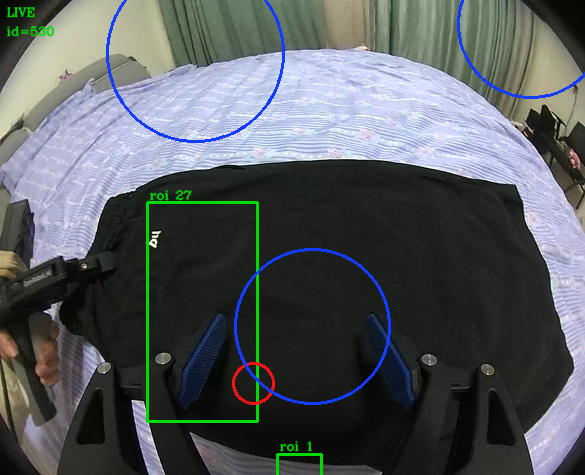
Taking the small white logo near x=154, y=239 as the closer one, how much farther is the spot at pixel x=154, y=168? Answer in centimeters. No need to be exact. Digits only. 9
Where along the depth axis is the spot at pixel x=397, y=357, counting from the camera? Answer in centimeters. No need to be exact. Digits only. 7
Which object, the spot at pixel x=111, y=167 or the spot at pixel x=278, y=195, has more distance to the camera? spot at pixel x=111, y=167
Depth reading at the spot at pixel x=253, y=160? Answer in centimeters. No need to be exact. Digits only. 24
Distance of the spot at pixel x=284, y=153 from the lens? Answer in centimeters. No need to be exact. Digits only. 24
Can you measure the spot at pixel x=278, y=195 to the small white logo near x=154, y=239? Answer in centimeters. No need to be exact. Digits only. 11
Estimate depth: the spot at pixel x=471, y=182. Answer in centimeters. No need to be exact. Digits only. 19
